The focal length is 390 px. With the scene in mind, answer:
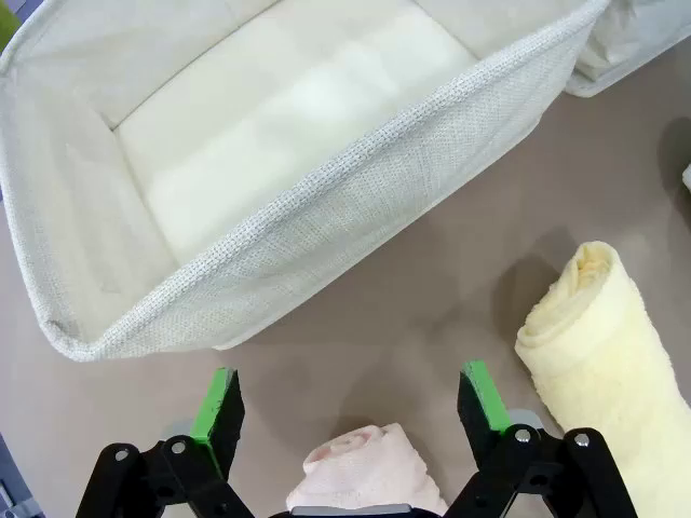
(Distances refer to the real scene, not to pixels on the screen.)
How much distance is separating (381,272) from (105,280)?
0.161m

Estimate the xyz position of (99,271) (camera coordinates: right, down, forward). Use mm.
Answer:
(-129, 3, 178)

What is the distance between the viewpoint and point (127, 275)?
20.1cm

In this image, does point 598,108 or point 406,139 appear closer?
point 406,139

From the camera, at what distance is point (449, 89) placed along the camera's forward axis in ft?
0.358

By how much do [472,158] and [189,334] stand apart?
15.2cm

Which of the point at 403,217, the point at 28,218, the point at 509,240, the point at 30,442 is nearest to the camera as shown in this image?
the point at 28,218

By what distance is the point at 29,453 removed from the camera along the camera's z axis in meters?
0.261

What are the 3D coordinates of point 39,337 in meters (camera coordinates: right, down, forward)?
(-0.275, 0.065, 0.271)

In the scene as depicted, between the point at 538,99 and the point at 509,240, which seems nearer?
the point at 538,99

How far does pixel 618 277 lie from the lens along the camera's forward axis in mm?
163

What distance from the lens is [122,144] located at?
272mm

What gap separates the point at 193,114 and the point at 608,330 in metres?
0.302

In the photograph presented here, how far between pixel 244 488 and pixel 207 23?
0.338 m

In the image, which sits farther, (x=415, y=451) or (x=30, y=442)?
(x=30, y=442)

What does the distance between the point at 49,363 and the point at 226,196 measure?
223 mm

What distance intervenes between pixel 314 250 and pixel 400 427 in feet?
0.418

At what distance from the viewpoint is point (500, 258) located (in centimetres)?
23.3

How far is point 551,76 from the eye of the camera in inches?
5.46

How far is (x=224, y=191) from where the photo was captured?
0.256m

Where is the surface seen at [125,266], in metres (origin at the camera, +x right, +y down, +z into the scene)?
(-0.128, 0.000, 0.204)

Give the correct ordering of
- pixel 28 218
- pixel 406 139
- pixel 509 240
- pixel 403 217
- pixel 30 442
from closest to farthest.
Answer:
1. pixel 406 139
2. pixel 28 218
3. pixel 403 217
4. pixel 509 240
5. pixel 30 442

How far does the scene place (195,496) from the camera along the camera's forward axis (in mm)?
76
